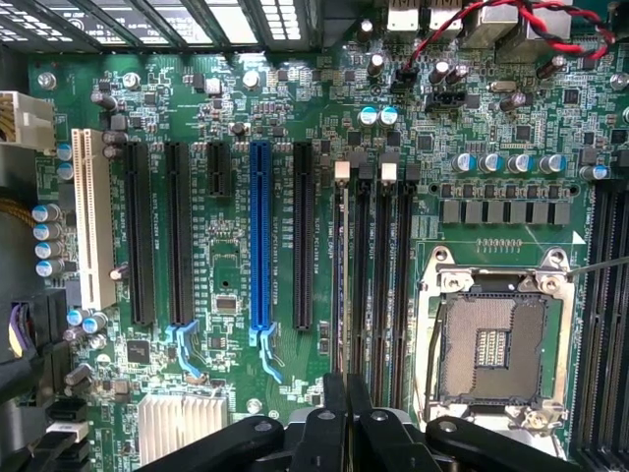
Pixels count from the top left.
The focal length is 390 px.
> If I drew a straight line from the open CPU socket at (x=491, y=344) to the ram at (x=339, y=276), how long would it be? Roughly is fine. Reply in plain English.
The straight-line distance between the open CPU socket at (x=491, y=344) and the ram at (x=339, y=276) is 0.08 m.
> Estimate the true distance between the spot at pixel (x=565, y=58) and the spot at pixel (x=614, y=304). Roughly is fine. Reply in plain English.
In the real scene, the spot at pixel (x=565, y=58) and the spot at pixel (x=614, y=304) are separated by 0.12 m, point to point.
> What's the range from the camera to the ram at (x=339, y=276)? Roughly is fine. Reply in plain English.
Along the camera's viewing axis, the ram at (x=339, y=276) is 0.19 m out.
> I'd like to know which is nearer the camera: the spot at pixel (x=238, y=438) or the open CPU socket at (x=491, y=344). Reply in plain English.
Between the spot at pixel (x=238, y=438) and the open CPU socket at (x=491, y=344), the one more in the foreground is the spot at pixel (x=238, y=438).
> Can you tell how far the spot at pixel (x=297, y=266) is from the camera? Roughly is fine. Reply in plain English.
The camera's distance to the spot at pixel (x=297, y=266) comes out to 0.19 m.
> distance from camera to the spot at pixel (x=64, y=286)? Roughly is fine. Reply in plain English.
Relative to the camera, the spot at pixel (x=64, y=286) sits at a depth of 0.20 m.
